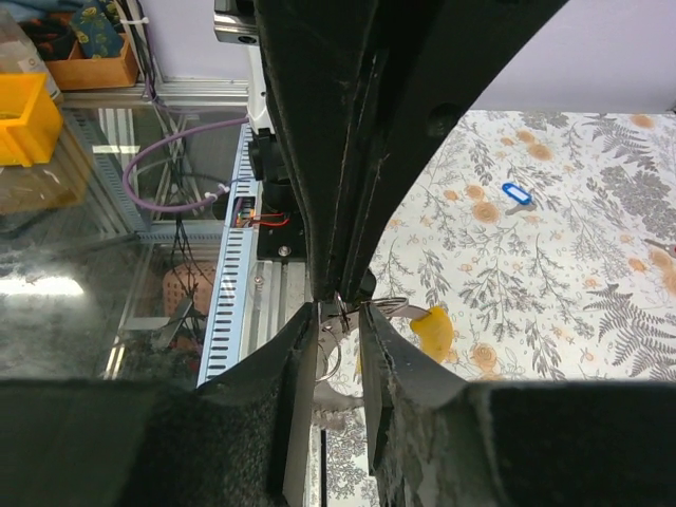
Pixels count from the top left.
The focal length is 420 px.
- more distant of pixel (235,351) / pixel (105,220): pixel (105,220)
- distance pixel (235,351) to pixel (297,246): 15 centimetres
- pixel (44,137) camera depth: 60 centimetres
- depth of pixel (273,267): 52 centimetres
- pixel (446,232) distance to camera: 57 centimetres
